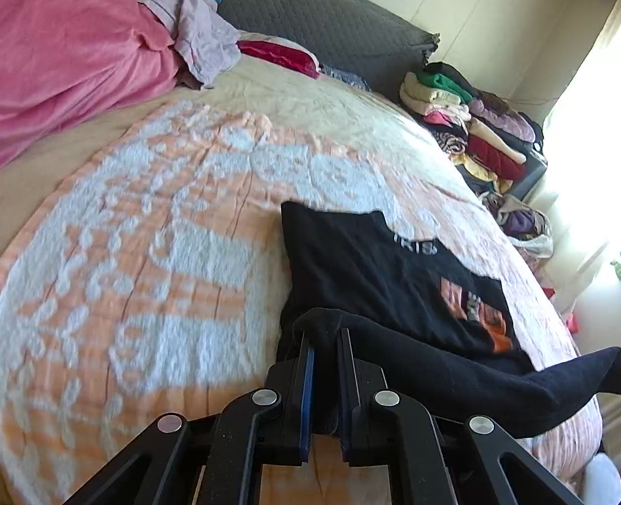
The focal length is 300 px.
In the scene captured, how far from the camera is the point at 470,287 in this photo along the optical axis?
1.466 feet

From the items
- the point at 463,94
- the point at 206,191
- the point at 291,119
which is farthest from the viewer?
the point at 463,94

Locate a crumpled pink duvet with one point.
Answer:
(28,55)

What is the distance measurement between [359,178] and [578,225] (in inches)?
64.89

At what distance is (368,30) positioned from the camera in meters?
1.619

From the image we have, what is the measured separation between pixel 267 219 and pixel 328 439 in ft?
0.859

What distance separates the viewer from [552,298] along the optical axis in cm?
130.8

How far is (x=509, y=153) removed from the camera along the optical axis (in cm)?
159.8

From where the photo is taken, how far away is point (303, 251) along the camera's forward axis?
1.050 ft

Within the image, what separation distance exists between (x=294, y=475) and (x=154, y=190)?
1.088ft

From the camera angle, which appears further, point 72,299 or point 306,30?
point 306,30

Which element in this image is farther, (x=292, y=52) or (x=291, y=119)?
(x=292, y=52)

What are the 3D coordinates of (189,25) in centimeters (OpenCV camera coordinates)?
(-31.8, -58.7, 57.8)

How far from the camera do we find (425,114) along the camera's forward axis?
5.218ft

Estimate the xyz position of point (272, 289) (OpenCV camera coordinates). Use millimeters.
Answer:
(-38, 37, 302)

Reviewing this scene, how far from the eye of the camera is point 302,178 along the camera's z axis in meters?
0.497

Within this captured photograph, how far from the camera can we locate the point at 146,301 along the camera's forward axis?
0.761 feet

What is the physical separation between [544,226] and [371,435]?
1.953 metres

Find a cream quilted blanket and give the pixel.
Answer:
(305, 94)
